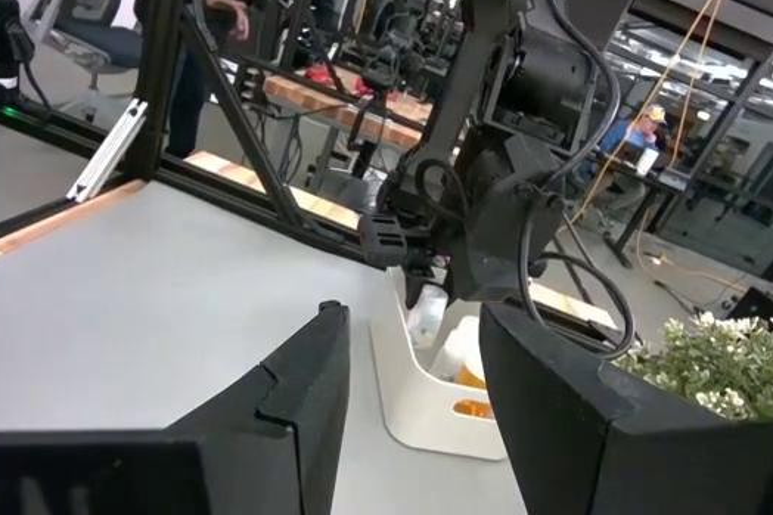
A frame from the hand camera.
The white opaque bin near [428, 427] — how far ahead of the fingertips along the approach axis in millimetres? 215 mm
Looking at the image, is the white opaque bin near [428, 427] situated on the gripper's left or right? Right
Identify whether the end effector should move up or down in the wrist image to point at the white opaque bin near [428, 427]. Down
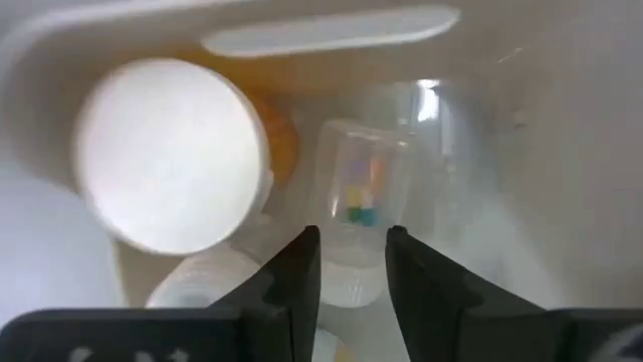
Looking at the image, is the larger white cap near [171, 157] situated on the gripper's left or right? Left
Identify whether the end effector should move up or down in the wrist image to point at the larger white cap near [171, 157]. Up
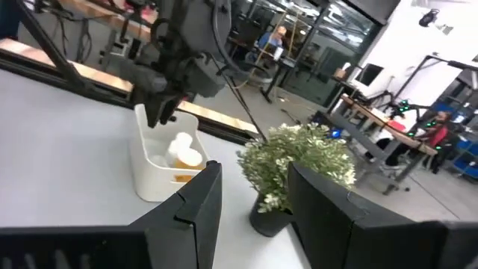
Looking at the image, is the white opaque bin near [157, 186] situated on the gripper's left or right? Left
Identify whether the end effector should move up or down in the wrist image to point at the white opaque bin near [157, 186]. Down
